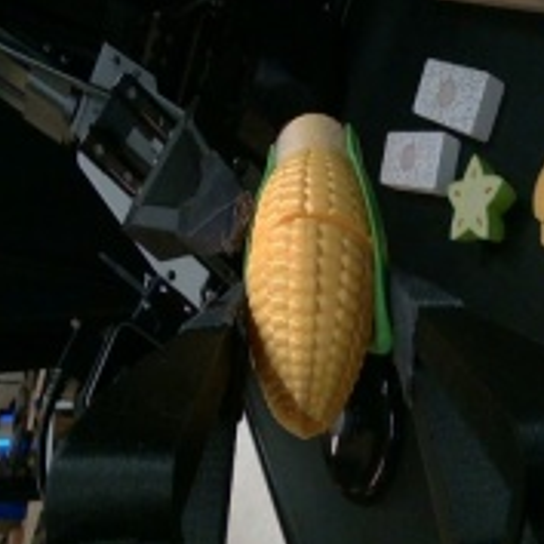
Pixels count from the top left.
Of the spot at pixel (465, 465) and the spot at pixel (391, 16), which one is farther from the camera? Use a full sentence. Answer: From the camera's viewpoint, the farther of the spot at pixel (391, 16) and the spot at pixel (465, 465) is the spot at pixel (391, 16).
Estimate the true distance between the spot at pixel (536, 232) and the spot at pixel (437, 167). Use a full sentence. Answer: The distance from the spot at pixel (536, 232) to the spot at pixel (437, 167) is 9 cm.
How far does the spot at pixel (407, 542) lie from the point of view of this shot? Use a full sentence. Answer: The distance from the camera to the spot at pixel (407, 542) comes out to 40 cm.
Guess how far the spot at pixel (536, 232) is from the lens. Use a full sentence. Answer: The distance between the lens and the spot at pixel (536, 232) is 32 cm.
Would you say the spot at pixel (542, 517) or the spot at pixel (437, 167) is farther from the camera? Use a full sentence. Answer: Checking the spot at pixel (542, 517) against the spot at pixel (437, 167), the farther from the camera turns out to be the spot at pixel (437, 167).
